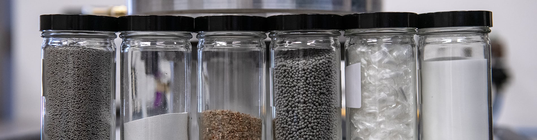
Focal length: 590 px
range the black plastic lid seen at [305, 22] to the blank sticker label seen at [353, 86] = 5.8 centimetres
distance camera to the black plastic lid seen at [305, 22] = 40.4 centimetres
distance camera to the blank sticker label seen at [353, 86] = 41.6 centimetres
